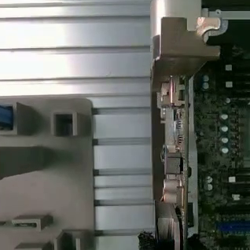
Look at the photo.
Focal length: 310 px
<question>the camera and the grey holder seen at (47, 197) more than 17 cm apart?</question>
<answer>yes</answer>
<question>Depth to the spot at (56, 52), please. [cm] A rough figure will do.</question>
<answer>It's roughly 42 cm from the lens.</answer>
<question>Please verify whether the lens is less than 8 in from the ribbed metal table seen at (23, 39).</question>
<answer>no</answer>
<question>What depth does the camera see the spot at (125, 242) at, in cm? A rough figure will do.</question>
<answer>Around 39 cm.</answer>
